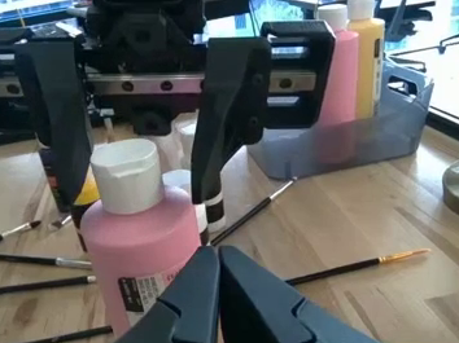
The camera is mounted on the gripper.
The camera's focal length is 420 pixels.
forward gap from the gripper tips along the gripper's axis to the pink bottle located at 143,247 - 4.9 centimeters
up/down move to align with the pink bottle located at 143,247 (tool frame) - 2.2 centimeters down
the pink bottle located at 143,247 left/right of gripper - left
